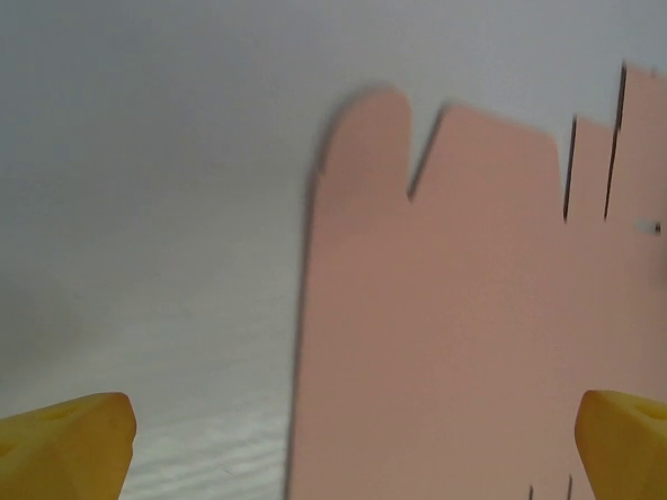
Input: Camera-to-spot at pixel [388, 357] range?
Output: 16.6 cm.
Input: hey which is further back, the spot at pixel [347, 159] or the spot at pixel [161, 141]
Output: The spot at pixel [347, 159].
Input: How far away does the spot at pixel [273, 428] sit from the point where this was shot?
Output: 14.2 cm.
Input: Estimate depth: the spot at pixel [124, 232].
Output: 11.3 cm.
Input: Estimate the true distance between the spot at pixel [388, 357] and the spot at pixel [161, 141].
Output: 10.7 cm.
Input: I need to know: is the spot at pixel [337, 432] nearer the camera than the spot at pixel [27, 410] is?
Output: No.
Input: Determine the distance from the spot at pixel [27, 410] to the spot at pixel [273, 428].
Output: 6.8 cm.
